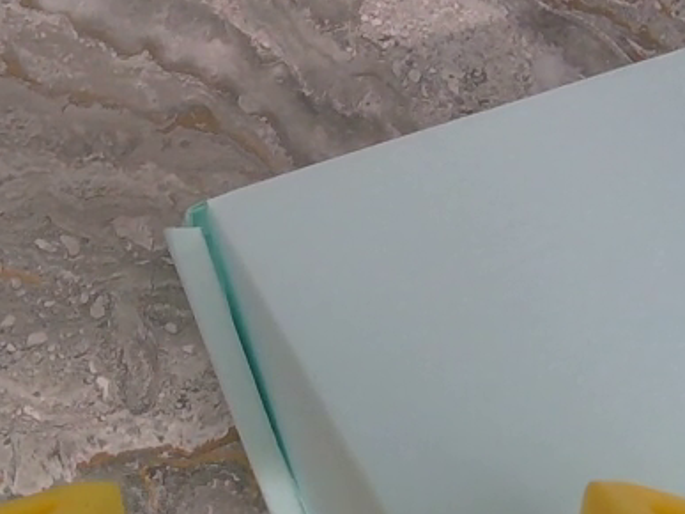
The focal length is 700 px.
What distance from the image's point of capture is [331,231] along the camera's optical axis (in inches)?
5.38

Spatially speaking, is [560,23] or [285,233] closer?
[285,233]

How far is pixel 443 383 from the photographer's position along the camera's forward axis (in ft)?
0.38

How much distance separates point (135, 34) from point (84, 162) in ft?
0.12

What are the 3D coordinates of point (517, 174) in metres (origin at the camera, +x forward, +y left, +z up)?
(0.150, -0.038, 0.018)

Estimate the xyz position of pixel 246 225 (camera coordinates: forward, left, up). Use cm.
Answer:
(13.8, 1.9, 0.6)

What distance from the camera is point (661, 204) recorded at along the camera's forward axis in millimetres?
144

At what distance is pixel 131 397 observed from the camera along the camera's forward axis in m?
0.17

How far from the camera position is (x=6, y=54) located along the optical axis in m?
0.17

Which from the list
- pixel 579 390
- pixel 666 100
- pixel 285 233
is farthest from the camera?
pixel 666 100

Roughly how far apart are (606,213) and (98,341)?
0.12m

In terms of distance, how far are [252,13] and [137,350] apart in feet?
0.32

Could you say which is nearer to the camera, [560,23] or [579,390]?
[579,390]

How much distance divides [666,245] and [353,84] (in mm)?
100

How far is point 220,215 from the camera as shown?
0.14 meters

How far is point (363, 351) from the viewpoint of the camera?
0.12 m

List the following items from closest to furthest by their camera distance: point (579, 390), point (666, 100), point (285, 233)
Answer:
point (579, 390) → point (285, 233) → point (666, 100)

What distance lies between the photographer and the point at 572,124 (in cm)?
16.2

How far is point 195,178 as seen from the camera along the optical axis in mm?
183

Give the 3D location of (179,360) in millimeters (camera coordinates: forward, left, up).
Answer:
(176, 41, -26)

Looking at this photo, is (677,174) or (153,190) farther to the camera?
(153,190)

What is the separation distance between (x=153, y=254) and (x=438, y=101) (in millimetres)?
95

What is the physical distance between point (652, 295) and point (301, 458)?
7.3 cm
